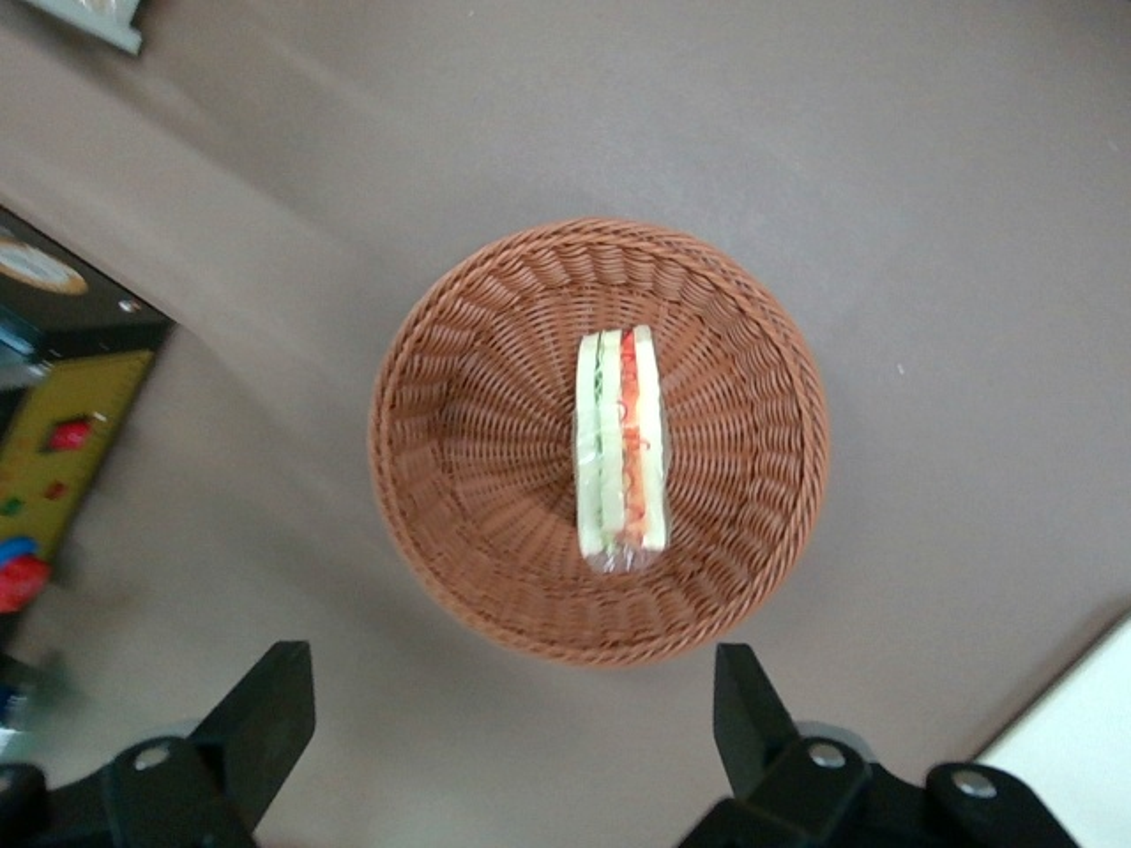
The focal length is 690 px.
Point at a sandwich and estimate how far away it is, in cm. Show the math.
Position in the image: (621, 447)
Endpoints: (576, 449), (666, 448)
Span in the image = sqrt((666 - 576)^2 + (449 - 448)^2) = 90 px
True span ≈ 5.2 cm
Distance = focal length * true span / span in the image = 690 * 5.2 / 90 = 39.9 cm
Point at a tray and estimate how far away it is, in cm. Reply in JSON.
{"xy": [1080, 741], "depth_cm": 50.6}
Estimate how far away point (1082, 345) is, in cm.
44.9
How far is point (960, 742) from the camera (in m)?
0.516
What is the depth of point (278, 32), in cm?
44.7
